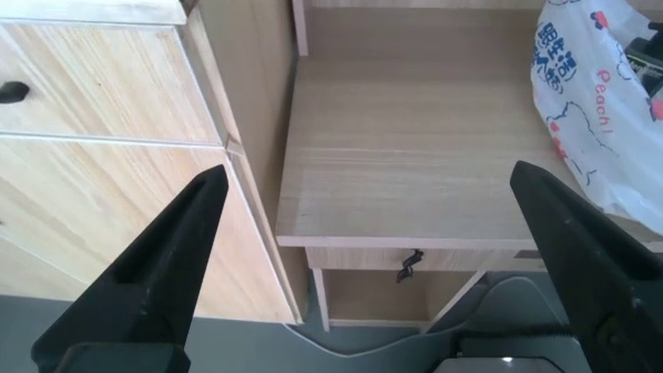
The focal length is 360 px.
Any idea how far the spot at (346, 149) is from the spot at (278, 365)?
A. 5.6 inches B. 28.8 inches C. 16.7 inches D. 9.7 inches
B
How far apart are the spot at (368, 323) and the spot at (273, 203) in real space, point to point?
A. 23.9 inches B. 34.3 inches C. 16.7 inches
A
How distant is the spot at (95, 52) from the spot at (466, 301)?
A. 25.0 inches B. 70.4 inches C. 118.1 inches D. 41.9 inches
D
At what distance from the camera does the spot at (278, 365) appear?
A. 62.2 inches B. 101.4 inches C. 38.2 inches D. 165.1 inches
C
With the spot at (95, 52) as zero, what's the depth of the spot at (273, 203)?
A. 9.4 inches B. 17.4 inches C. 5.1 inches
A
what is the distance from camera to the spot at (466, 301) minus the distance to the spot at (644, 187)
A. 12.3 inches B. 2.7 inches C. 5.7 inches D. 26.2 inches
D
